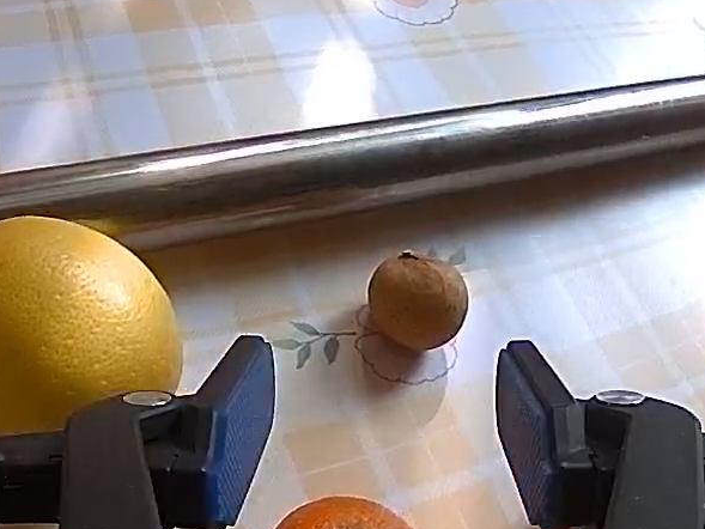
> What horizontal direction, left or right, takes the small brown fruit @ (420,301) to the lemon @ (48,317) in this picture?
left
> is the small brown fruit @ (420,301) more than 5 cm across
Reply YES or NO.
NO
